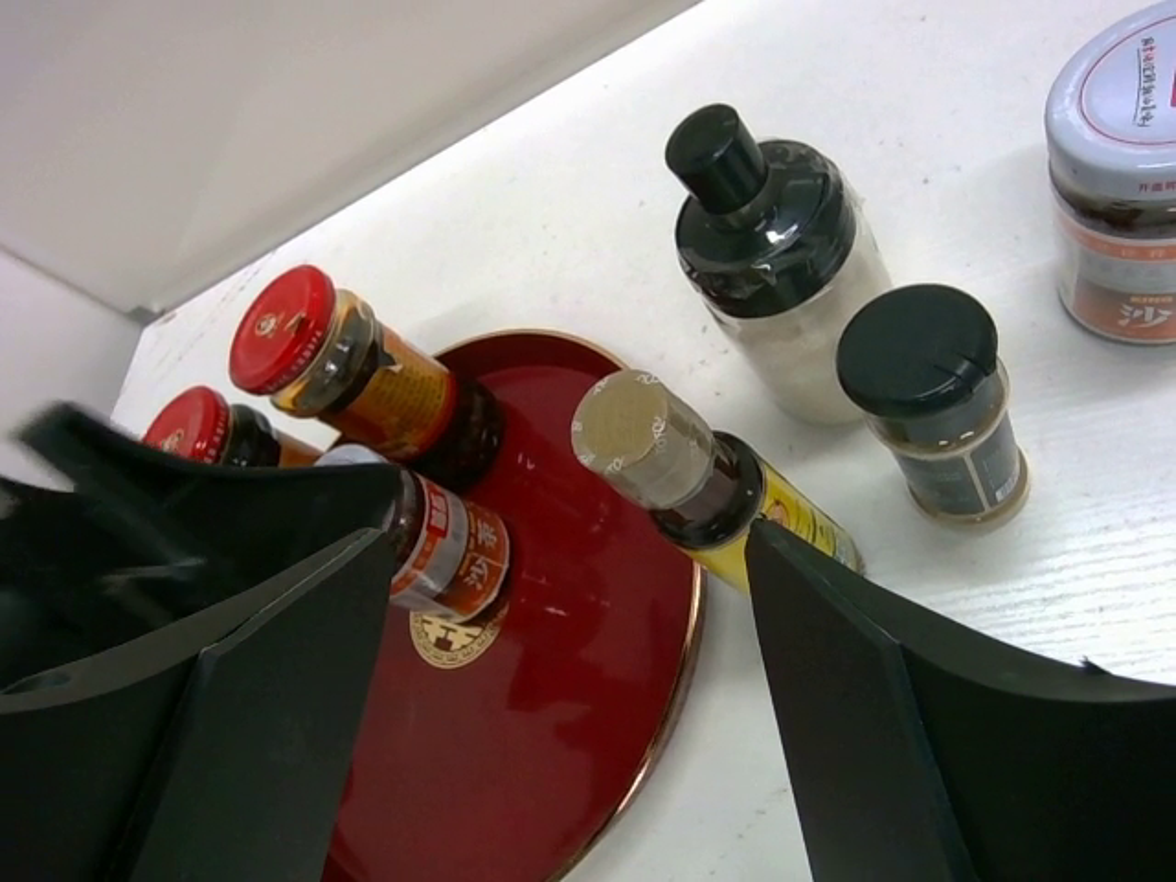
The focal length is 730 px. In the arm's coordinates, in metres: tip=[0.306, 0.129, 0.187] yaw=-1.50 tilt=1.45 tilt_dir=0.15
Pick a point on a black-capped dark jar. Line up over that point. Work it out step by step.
Black-capped dark jar: pixel (778, 252)
Going straight down, the gripper lands at: (829, 692)
Gap right in the image ≈ 0.041 m (measured parallel to the ground, though from here the point appears left of the landing spot)
Gap up in the image ≈ 0.108 m
Image right, in the arm's axes = (cos(yaw), sin(yaw)) = (cos(-1.50), sin(-1.50)) = (0.071, -0.997)
Image up, in the arm's axes = (-sin(yaw), cos(yaw)) = (0.997, 0.071)
Move = gap right × image right + gap up × image up = 0.041 × (0.071, -0.997) + 0.108 × (0.997, 0.071) = (0.111, -0.033) m
Target = tip + move = (0.306, 0.129) + (0.111, -0.033) = (0.417, 0.096) m
Length of the move = √(0.111² + (-0.033)²) = 0.116 m
Lined up to begin with (within 0.02 m)? 0.116 ≥ 0.02, so no
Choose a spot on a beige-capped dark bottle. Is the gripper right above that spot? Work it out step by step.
Beige-capped dark bottle: pixel (704, 486)
Going straight down, the gripper lands at: (829, 692)
Gap right in the image ≈ 0.013 m (measured parallel to the ground, though from here the point appears left of the landing spot)
Gap up in the image ≈ 0.028 m
Image right, in the arm's axes = (cos(yaw), sin(yaw)) = (cos(-1.50), sin(-1.50)) = (0.071, -0.997)
Image up, in the arm's axes = (-sin(yaw), cos(yaw)) = (0.997, 0.071)
Move = gap right × image right + gap up × image up = 0.013 × (0.071, -0.997) + 0.028 × (0.997, 0.071) = (0.029, -0.011) m
Target = tip + move = (0.306, 0.129) + (0.029, -0.011) = (0.335, 0.118) m
Length of the move = √(0.029² + (-0.011)²) = 0.031 m
Lined up (within 0.02 m)? 0.031 ≥ 0.02, so no
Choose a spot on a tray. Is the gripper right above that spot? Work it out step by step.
Tray: pixel (517, 726)
Going straight down, the gripper lands at: (829, 692)
Gap right in the image ≈ -0.144 m
Gap up in the image ≈ 0.004 m
Image right, in the arm's axes = (cos(yaw), sin(yaw)) = (cos(-1.50), sin(-1.50)) = (0.071, -0.997)
Image up, in the arm's axes = (-sin(yaw), cos(yaw)) = (0.997, 0.071)
Move = gap right × image right + gap up × image up = -0.144 × (0.071, -0.997) + 0.004 × (0.997, 0.071) = (-0.006, 0.144) m
Target = tip + move = (0.306, 0.129) + (-0.006, 0.144) = (0.300, 0.273) m
Length of the move = √((-0.006)² + 0.144²) = 0.144 m
Lined up (within 0.02 m)? 0.144 ≥ 0.02, so no
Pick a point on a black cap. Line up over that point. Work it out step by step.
Black cap: pixel (915, 350)
Going straight down, the gripper lands at: (829, 692)
Gap right in the image ≈ 0.070 m
Gap up in the image ≈ 0.061 m
Image right, in the arm's axes = (cos(yaw), sin(yaw)) = (cos(-1.50), sin(-1.50)) = (0.071, -0.997)
Image up, in the arm's axes = (-sin(yaw), cos(yaw)) = (0.997, 0.071)
Move = gap right × image right + gap up × image up = 0.070 × (0.071, -0.997) + 0.061 × (0.997, 0.071) = (0.066, -0.065) m
Target = tip + move = (0.306, 0.129) + (0.066, -0.065) = (0.372, 0.064) m
Length of the move = √(0.066² + (-0.065)²) = 0.093 m
Lined up to begin with (within 0.02 m)? 0.093 ≥ 0.02, so no
